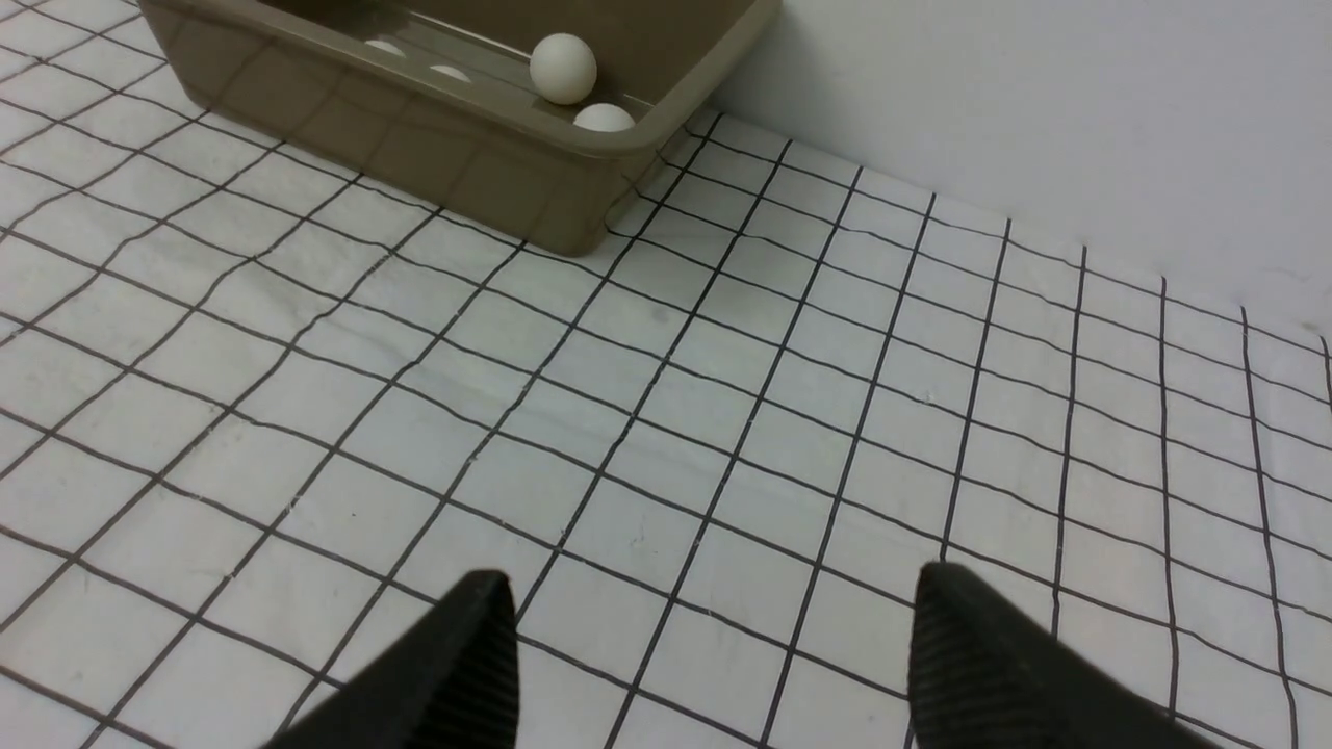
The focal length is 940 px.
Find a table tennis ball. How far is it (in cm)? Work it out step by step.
Location: (562, 69)
Edges: (530, 69), (596, 69)
Size in the image = 596 - 530 = 66 px
Actual size ≈ 4.0 cm
Depth = focal length · actual size / size in the image = 940 · 4.0 / 66 = 57.0 cm
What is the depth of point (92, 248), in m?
0.423
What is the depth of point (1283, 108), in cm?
49.2
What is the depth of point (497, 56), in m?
0.606
